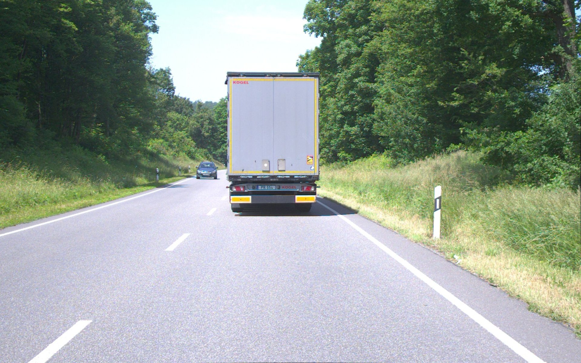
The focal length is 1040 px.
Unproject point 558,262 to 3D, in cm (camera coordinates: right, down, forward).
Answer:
(420, 131, 1614)

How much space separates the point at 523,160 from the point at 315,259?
1459 cm

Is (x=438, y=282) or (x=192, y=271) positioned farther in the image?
(x=192, y=271)

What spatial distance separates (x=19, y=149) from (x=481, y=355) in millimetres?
52034

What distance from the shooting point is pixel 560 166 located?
87.4ft

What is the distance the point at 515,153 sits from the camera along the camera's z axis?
30.5 meters

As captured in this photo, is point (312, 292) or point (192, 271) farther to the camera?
point (192, 271)

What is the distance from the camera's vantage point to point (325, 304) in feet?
36.3

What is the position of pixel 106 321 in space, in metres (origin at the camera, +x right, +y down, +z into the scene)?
(-1.73, 1.36, 9.85)

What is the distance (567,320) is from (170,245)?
32.8 ft

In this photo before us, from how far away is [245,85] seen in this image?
2762cm

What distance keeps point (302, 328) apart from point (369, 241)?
10.3 meters

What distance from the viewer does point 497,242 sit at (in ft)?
63.7

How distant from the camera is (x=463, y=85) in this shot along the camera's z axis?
174 feet

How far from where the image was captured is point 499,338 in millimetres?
9005

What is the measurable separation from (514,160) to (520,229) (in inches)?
444

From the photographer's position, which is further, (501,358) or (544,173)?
(544,173)

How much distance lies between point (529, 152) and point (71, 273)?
17330mm

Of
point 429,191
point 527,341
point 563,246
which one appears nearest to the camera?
point 527,341

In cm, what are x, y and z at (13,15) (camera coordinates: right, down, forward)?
(-1524, -892, 5747)

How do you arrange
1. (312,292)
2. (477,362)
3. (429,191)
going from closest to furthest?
(477,362) → (312,292) → (429,191)

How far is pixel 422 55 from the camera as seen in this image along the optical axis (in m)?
51.7

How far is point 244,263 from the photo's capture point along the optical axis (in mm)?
15463
